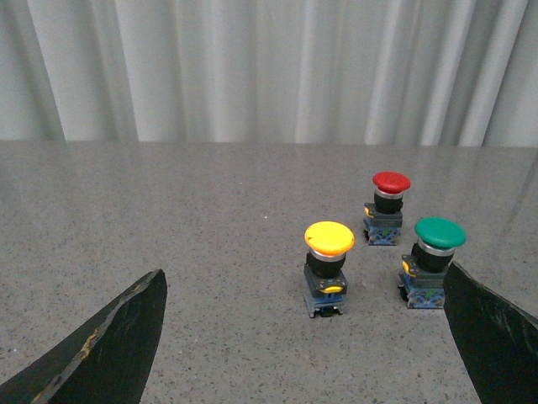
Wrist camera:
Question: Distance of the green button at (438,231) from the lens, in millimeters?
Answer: Approx. 270 mm.

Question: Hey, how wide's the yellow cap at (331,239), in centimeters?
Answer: Approx. 3.8 cm.

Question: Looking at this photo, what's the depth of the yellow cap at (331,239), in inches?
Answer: Approx. 10.2 in.

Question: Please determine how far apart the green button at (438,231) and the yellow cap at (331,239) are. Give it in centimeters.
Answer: Approx. 8.9 cm.

